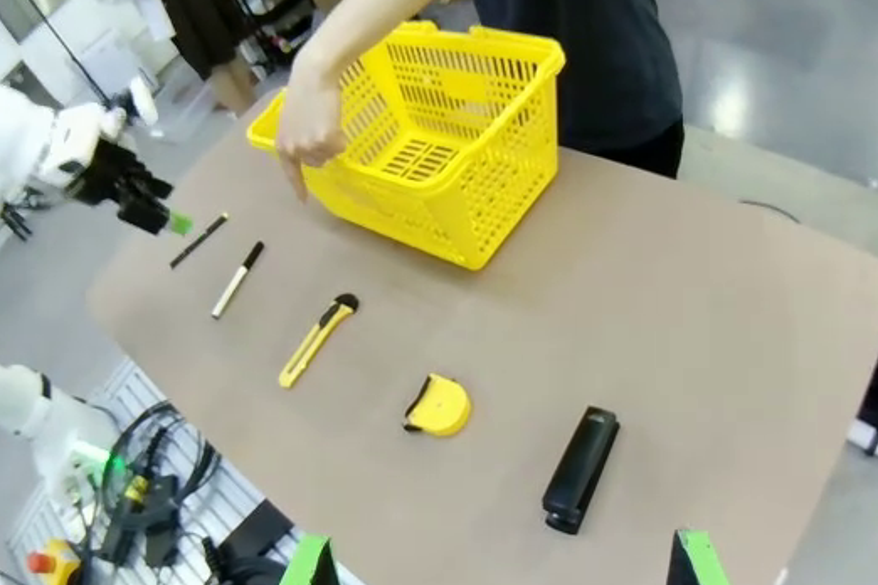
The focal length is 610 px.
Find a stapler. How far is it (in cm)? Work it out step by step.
Position in the image: (582, 469)
Endpoints: (555, 527), (602, 409)
Span in pixels = √((602 - 555)² + (527 - 409)²) = 127 px
Actual span ≈ 11.9 cm
Distance = focal length × actual span / span in pixels = 610 × 11.9 / 127 = 57.2 cm
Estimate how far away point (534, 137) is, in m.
0.67
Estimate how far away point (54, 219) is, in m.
3.07
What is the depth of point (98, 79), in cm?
315.4
